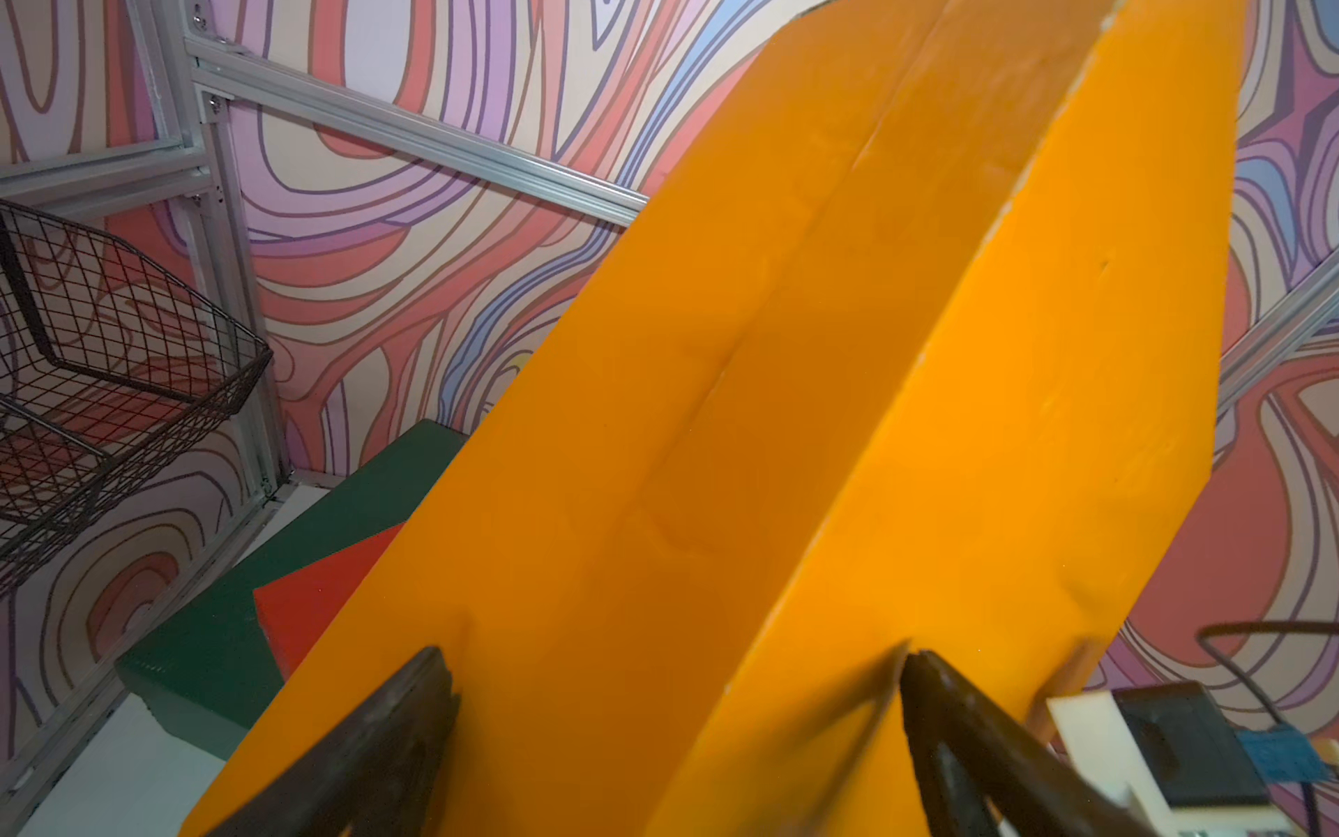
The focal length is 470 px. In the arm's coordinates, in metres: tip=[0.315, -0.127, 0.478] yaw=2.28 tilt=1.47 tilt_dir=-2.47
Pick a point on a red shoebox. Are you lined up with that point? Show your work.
Red shoebox: at (319, 601)
Going straight down, the gripper lands at: (672, 676)
Offset right in the image ~ -0.160 m
Offset up in the image ~ 0.140 m
Image right, in the arm's axes = (cos(yaw), sin(yaw)) = (cos(2.28), sin(2.28)) = (-0.651, 0.759)
Image up, in the arm's axes = (-sin(yaw), cos(yaw)) = (-0.759, -0.651)
Move = offset right * image right + offset up * image up = -0.160 * (-0.651, 0.759) + 0.140 * (-0.759, -0.651) = (-0.002, -0.213) m
Goal = tip + move = (0.315, -0.127) + (-0.002, -0.213) = (0.313, -0.340) m
Distance to move = sqrt((-0.002)**2 + (-0.213)**2) = 0.213 m
Lined up (within 0.02 m)? 0.213 >= 0.02, so no
